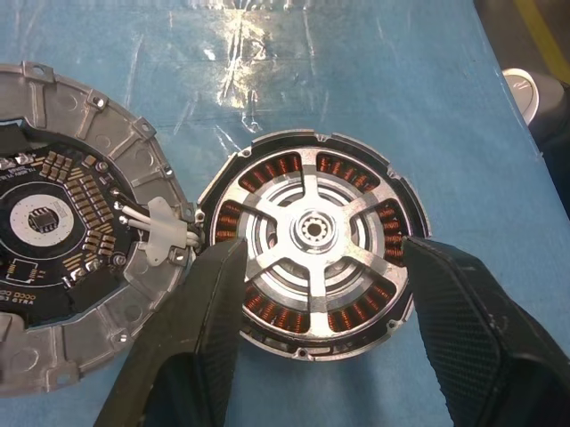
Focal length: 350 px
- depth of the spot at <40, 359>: 93 mm
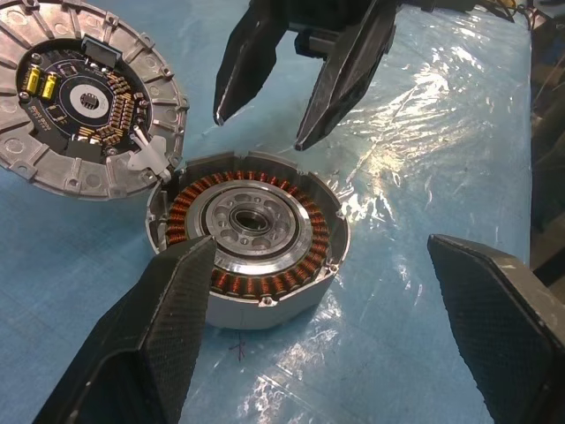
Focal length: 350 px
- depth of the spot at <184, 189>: 171 mm
